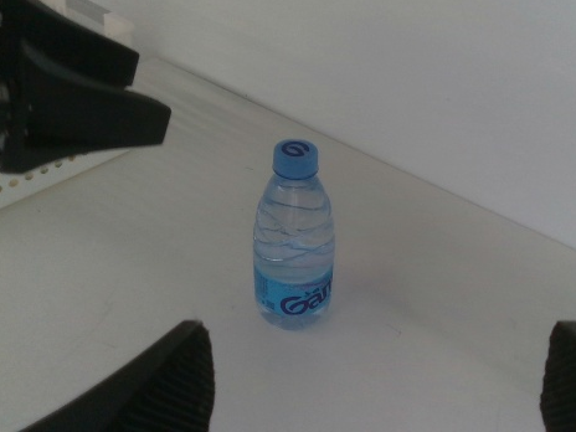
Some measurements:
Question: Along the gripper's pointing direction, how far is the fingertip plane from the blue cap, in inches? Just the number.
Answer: 11

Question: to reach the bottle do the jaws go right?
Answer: no

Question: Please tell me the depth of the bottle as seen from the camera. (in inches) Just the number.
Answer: 16

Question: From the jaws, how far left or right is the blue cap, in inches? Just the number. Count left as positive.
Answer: 2

